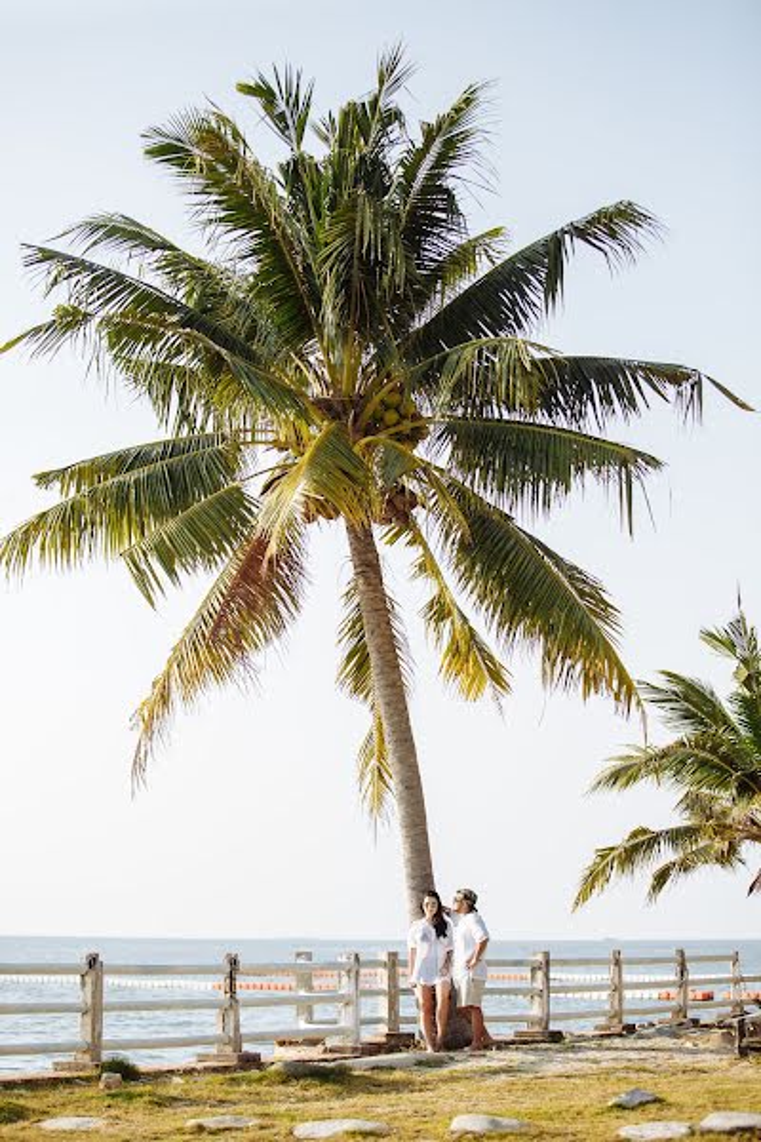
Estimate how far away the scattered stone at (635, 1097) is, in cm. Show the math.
Edges: (610, 1107), (657, 1095)
Physical span: about 36.0 cm
Span in the image = sqrt((657 - 610)^2 + (1107 - 1095)^2) = 49 px
Focal length: about 1640 px
Depth = focal length * physical span / span in the image = 1640 * 36.0 / 49 = 1204.9 cm
